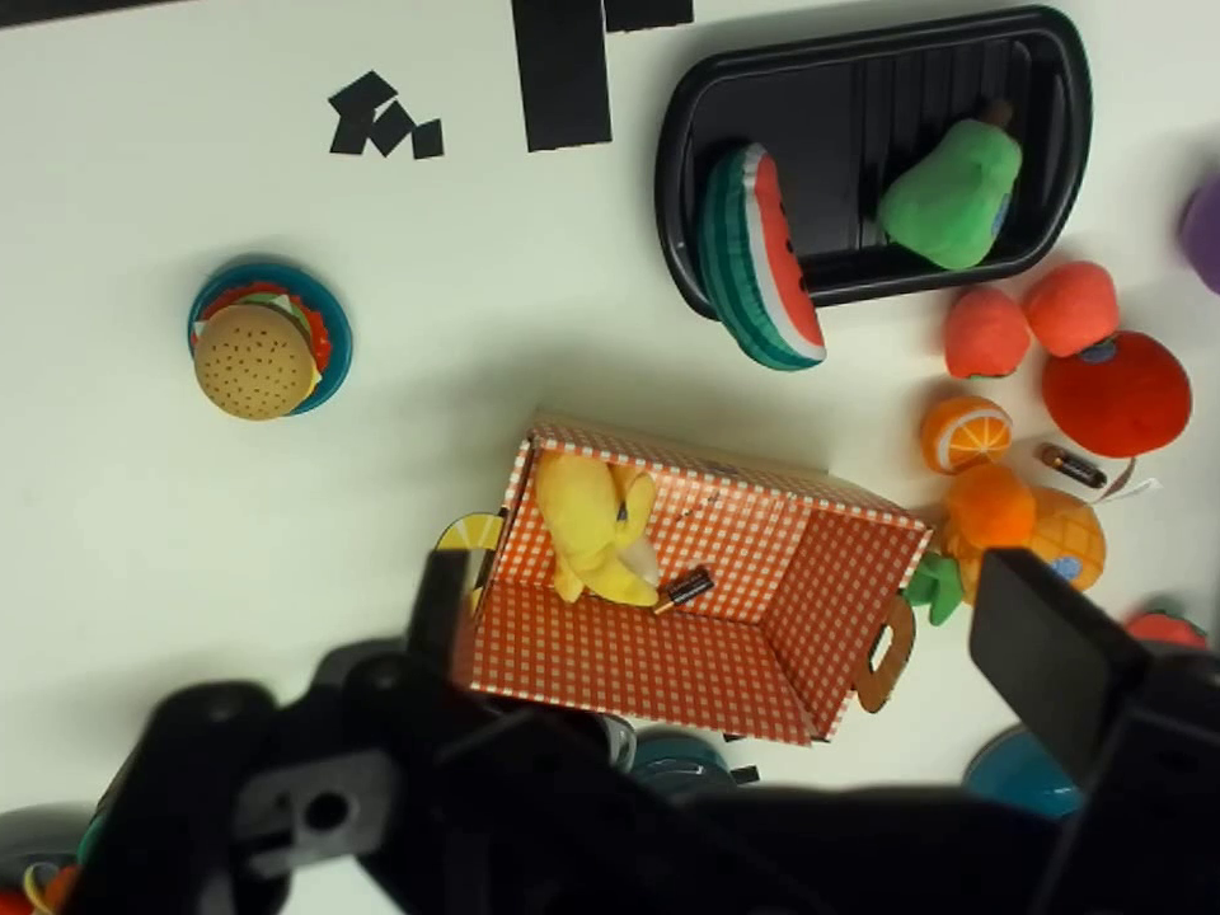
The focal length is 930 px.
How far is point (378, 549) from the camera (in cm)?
65.9
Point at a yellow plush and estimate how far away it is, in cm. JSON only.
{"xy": [592, 497], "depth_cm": 58.7}
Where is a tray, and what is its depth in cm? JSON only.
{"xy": [847, 99], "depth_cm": 54.8}
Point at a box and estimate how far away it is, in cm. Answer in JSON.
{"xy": [745, 665], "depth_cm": 67.9}
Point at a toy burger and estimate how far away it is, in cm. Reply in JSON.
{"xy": [271, 334], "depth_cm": 52.4}
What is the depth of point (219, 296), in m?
0.55
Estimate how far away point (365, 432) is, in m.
0.62
